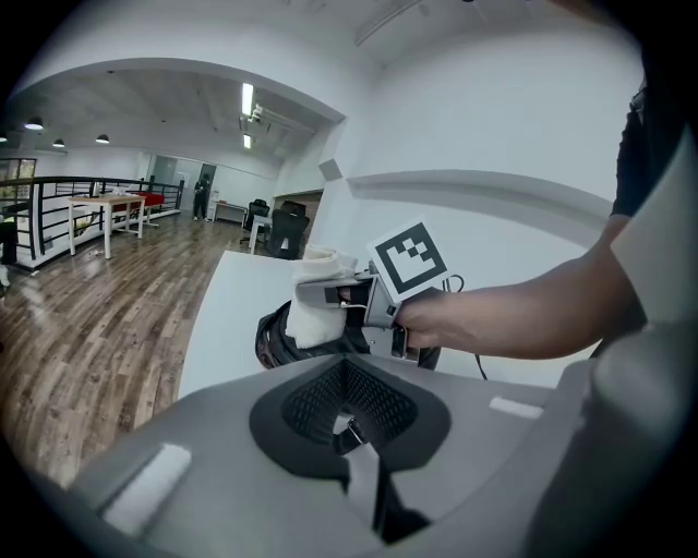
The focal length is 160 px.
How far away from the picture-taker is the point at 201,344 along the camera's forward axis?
225 millimetres

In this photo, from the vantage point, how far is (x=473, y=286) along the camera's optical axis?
69.8cm

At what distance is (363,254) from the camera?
1403 mm

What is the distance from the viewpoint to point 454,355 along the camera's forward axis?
1.437 feet

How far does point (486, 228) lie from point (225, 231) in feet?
17.691

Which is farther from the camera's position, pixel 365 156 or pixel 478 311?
pixel 365 156

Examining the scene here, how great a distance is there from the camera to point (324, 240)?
1633 millimetres

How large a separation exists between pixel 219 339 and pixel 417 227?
0.359 metres

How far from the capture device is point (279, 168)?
513.0cm

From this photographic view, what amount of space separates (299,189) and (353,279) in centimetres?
332.0

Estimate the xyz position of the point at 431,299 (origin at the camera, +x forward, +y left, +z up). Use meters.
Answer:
(0.156, -0.090, -0.024)

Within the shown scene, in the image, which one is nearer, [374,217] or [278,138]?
[374,217]

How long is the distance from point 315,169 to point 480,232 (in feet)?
8.393

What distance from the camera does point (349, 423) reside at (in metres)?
0.183

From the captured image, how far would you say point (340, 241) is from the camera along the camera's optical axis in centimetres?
170.5

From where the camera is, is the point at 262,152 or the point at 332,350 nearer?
the point at 332,350

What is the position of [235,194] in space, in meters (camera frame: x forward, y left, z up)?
(4.812, 3.768, 2.838)

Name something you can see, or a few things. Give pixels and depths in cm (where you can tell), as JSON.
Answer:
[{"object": "grey backpack strap", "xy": [363, 471]}, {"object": "cloth", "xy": [316, 318], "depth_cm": 22.4}]
